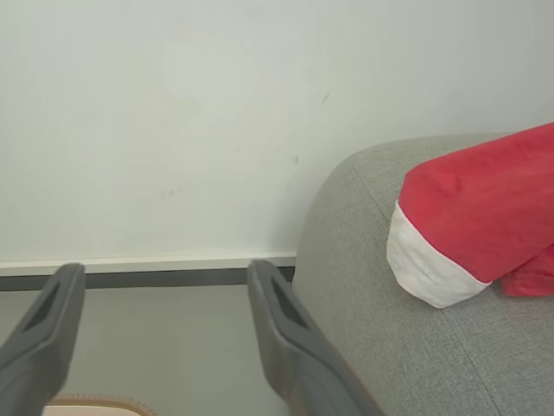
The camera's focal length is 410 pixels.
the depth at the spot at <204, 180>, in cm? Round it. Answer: Roughly 67 cm from the viewpoint.
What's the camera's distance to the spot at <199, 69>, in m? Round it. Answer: 0.59 m from the camera.
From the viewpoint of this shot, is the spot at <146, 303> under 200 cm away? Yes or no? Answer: Yes
